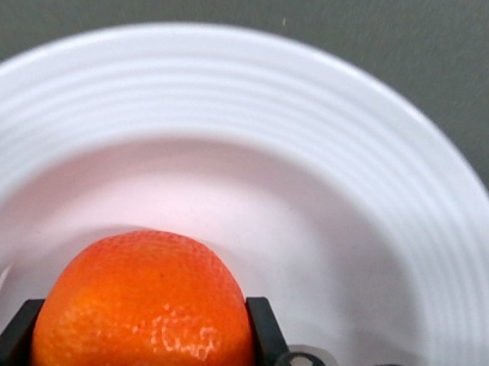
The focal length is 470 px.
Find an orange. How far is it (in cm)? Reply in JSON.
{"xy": [144, 337], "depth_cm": 11.7}
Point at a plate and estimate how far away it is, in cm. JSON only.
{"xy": [186, 85], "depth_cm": 13.6}
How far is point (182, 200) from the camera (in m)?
0.159
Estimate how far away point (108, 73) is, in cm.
13.5
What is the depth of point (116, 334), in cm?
11.7
